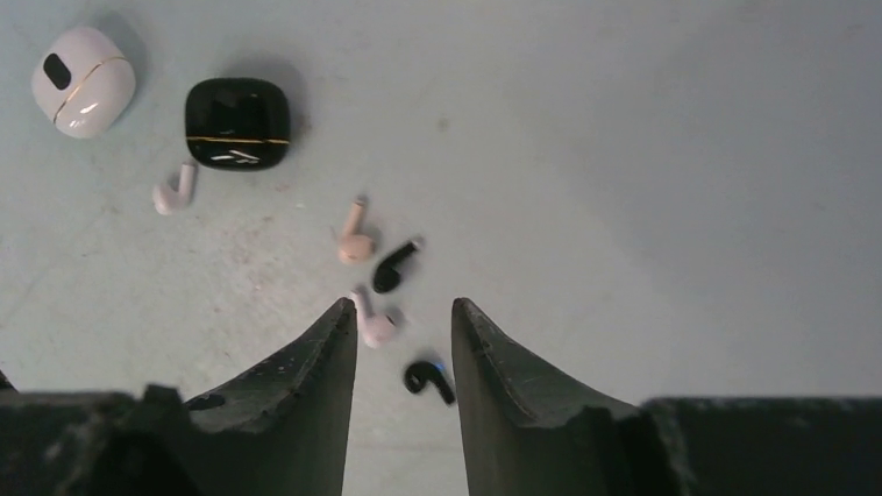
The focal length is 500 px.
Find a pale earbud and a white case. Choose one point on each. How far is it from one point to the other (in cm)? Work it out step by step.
Pale earbud: at (376, 328), depth ~ 25.2 cm
White case: at (84, 82), depth ~ 24.8 cm
Offset in the image plane ~ 19.1 cm
Depth offset = 25.2 - 24.8 = 0.4 cm
Distance = sqrt(offset in the image plane**2 + depth offset**2) = sqrt(19.1**2 + 0.4**2) = 19.1 cm
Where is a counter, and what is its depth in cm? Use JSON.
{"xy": [664, 143], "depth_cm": 21.7}
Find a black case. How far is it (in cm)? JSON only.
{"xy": [237, 124], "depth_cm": 23.5}
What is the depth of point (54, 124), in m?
0.284
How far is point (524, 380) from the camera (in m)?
0.085
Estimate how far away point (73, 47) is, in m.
0.247
